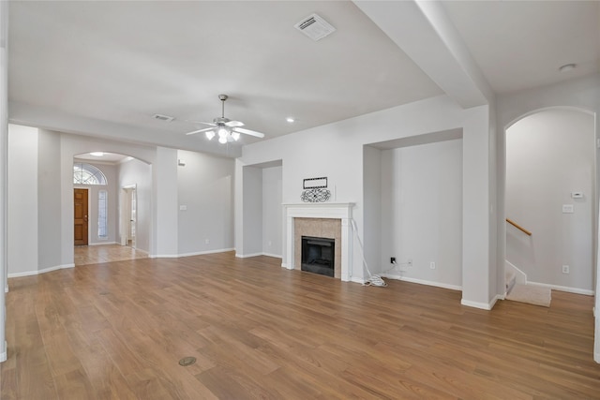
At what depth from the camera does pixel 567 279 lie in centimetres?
454

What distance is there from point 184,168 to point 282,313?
551 centimetres

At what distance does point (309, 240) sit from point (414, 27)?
14.5ft

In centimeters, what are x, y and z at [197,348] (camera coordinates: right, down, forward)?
(-94, 136, 270)

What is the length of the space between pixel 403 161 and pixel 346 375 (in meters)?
3.93

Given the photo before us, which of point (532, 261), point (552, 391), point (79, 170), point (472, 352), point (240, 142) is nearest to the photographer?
point (552, 391)

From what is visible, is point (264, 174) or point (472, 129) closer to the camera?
point (472, 129)

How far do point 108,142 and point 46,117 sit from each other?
6.46ft

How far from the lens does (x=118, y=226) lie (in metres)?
10.6

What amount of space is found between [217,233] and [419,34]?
7.33m

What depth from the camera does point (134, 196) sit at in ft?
30.5

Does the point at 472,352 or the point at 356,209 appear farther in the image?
the point at 356,209

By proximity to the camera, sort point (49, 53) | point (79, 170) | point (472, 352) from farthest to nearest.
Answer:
point (79, 170) > point (49, 53) > point (472, 352)

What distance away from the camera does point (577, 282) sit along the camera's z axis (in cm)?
445

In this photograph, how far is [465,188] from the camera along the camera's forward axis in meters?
3.96

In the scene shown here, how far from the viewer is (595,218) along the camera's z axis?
387 centimetres

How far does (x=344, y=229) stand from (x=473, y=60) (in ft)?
10.2

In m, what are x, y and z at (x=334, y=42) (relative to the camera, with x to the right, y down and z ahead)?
(0.33, -1.54, 2.88)

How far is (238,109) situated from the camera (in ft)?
15.8

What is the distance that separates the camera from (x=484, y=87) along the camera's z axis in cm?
354

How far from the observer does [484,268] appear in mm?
3779

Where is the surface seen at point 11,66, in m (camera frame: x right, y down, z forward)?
(-3.31, -1.54, 3.38)

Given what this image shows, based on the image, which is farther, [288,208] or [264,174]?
[264,174]
